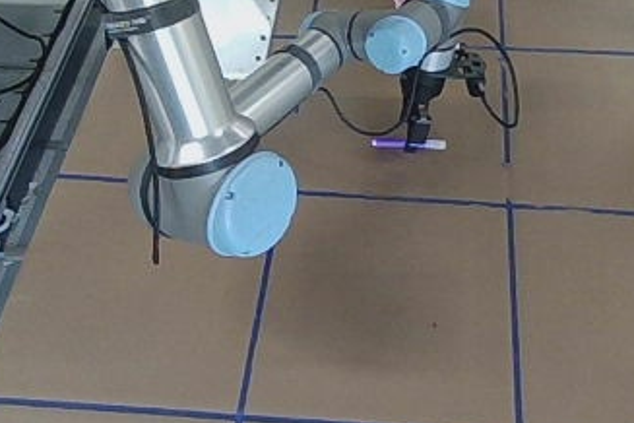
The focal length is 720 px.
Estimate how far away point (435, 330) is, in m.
1.104
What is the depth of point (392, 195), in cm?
125.5
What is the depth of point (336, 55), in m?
1.057
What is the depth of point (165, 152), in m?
0.740
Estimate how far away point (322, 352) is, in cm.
108.1
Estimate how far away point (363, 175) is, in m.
1.275
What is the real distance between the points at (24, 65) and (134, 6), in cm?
208.4
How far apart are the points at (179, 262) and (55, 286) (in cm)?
19.7
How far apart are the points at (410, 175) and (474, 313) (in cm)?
28.8
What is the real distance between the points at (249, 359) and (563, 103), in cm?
76.7
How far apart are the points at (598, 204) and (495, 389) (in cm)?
39.6
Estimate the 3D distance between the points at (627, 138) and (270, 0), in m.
0.789
